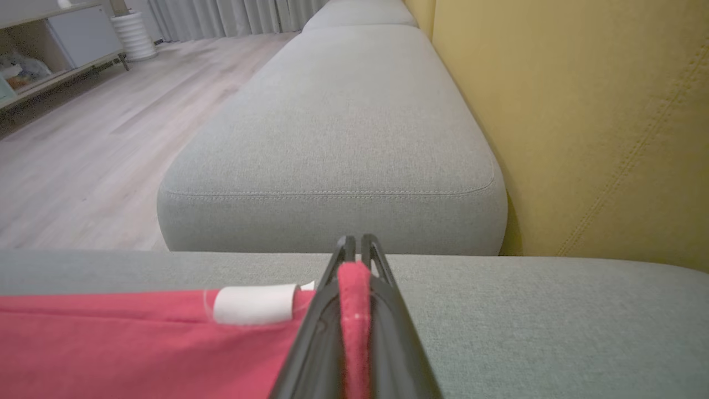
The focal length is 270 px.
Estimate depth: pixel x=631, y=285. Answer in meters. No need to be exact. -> 0.23m
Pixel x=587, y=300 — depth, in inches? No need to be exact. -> 8in
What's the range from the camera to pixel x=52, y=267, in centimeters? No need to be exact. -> 27cm
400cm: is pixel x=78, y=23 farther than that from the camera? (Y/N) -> N
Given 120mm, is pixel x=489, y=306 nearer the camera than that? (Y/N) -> N
